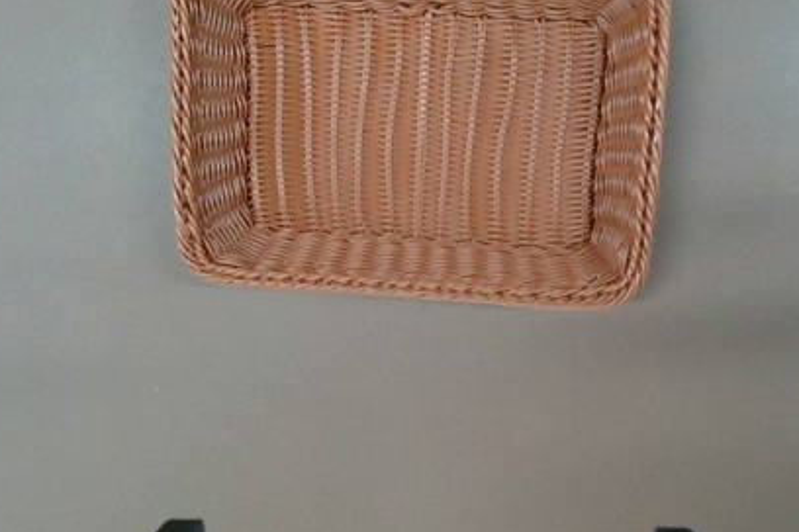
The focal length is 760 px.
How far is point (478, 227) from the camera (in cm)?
60.5
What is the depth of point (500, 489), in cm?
64.6
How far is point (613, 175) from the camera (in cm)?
57.2
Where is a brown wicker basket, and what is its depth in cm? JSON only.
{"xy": [414, 118], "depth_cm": 58.9}
